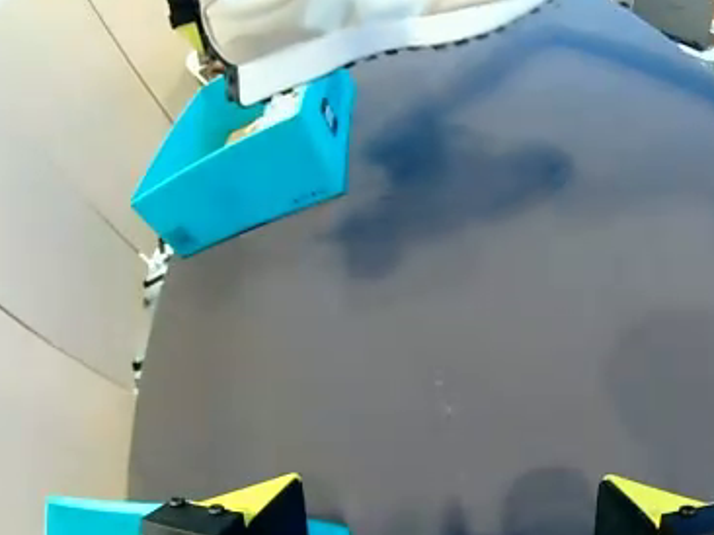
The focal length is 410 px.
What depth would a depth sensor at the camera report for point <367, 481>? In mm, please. 319 mm
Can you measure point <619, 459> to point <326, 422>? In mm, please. 260 mm
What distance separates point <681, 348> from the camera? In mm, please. 264 mm
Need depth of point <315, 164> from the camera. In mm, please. 524 mm
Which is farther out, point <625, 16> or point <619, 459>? point <625, 16>
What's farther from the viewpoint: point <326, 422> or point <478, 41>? point <478, 41>
